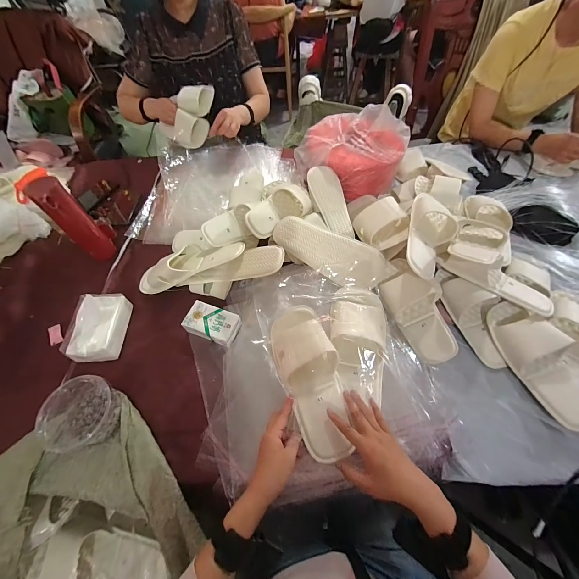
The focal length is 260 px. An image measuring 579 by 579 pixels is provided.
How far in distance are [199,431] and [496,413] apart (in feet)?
1.775

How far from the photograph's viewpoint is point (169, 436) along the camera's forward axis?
18.86 inches

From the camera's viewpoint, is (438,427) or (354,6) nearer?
(438,427)

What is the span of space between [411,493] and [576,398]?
1.151 feet

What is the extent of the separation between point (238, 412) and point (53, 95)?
5.797ft

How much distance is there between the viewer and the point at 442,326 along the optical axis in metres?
0.525

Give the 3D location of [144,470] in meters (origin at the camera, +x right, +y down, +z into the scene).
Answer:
(-0.242, 0.303, 0.433)

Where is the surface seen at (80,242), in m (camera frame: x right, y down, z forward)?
(-0.524, -0.119, 0.648)

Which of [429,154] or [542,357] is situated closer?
[542,357]

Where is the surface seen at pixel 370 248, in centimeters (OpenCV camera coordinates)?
(18.3, -9.2, 58.7)

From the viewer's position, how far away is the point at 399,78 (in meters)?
1.826

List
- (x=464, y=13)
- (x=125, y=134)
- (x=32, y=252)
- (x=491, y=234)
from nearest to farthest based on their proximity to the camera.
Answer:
(x=491, y=234), (x=32, y=252), (x=464, y=13), (x=125, y=134)

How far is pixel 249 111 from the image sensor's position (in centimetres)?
90.3

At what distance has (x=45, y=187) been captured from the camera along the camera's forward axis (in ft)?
1.725

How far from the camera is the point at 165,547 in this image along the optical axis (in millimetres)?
413

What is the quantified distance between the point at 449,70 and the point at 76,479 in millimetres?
1691

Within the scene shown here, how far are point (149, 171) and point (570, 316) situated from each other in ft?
3.907

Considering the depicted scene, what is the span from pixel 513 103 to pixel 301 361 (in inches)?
42.58

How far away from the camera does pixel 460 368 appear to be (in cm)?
50.7

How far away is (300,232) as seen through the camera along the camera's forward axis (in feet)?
2.021

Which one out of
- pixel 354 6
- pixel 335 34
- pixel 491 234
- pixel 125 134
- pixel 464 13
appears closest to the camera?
pixel 491 234

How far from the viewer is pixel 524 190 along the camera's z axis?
674 millimetres

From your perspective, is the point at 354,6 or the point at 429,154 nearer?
the point at 429,154
